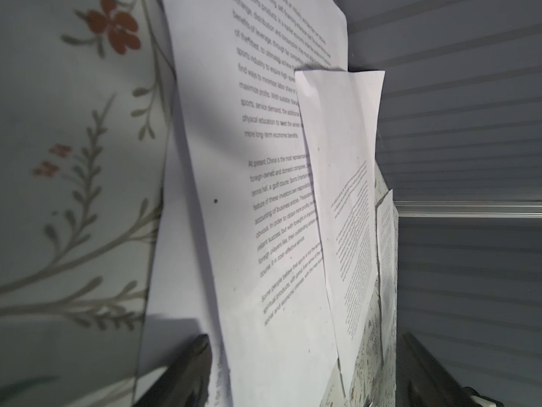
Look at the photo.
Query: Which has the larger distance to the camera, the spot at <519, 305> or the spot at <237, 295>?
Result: the spot at <519, 305>
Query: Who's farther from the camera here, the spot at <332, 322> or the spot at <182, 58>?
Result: the spot at <332, 322>
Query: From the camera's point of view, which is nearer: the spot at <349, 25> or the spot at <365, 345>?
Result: the spot at <349, 25>
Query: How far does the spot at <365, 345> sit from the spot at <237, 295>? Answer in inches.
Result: 11.9 in
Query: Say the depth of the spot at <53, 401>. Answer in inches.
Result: 2.6 in
